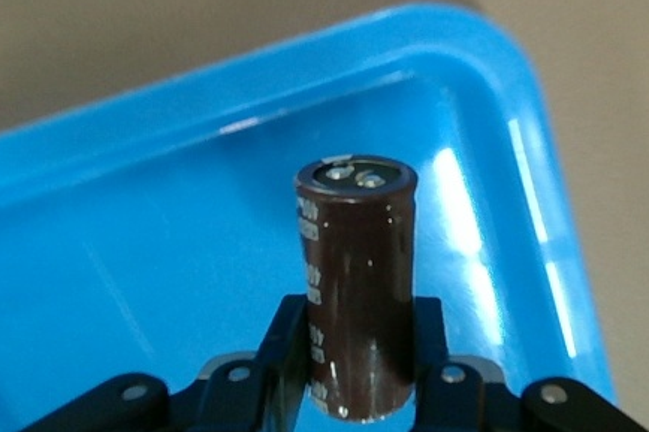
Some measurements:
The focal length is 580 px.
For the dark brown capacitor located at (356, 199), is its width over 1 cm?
yep

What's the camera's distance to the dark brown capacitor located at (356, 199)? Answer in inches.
approx. 5.1 in

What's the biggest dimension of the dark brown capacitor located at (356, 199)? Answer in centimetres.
approx. 6.5 cm

